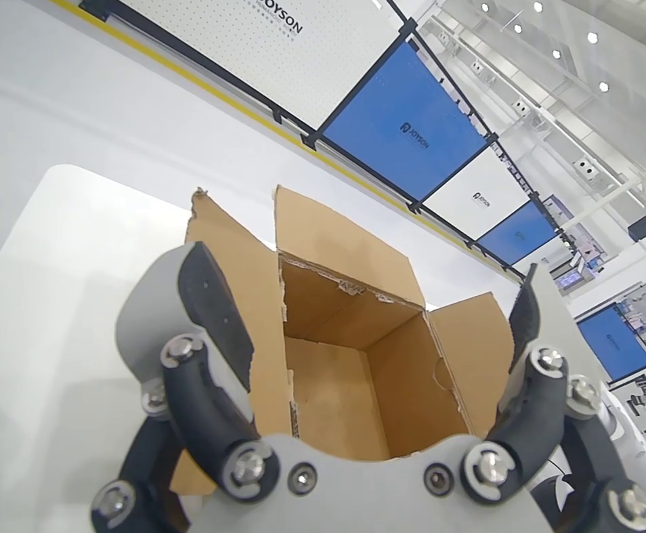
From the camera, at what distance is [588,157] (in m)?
5.005

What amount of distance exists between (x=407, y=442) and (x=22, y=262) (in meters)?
0.552

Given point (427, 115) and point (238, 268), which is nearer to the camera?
point (238, 268)

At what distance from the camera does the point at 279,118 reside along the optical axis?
2.406 m

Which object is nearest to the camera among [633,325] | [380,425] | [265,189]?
[380,425]

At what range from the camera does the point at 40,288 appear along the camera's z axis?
36.7 cm

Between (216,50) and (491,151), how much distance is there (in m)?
2.546

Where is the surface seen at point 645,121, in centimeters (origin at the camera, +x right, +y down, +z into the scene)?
(529.7, -240.0, 432.1)

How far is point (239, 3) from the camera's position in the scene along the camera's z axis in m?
1.827

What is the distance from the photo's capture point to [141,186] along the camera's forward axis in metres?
1.328

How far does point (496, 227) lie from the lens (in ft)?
12.880

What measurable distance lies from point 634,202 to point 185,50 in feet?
22.260

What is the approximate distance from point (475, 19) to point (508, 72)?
1.327 meters

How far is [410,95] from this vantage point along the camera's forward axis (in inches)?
94.49

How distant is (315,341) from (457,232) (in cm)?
379.1

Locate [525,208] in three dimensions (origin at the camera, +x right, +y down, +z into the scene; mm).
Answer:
(2544, -731, 3723)

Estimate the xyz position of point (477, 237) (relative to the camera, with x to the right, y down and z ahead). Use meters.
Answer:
(2.028, -0.381, 4.031)

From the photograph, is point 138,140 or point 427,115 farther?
point 427,115

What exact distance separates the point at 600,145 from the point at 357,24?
18.717ft

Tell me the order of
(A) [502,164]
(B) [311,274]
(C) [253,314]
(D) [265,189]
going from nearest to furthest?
1. (C) [253,314]
2. (B) [311,274]
3. (D) [265,189]
4. (A) [502,164]

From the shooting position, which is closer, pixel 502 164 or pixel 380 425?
pixel 380 425

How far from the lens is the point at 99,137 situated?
1.325 metres

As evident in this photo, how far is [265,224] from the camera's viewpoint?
5.570 feet
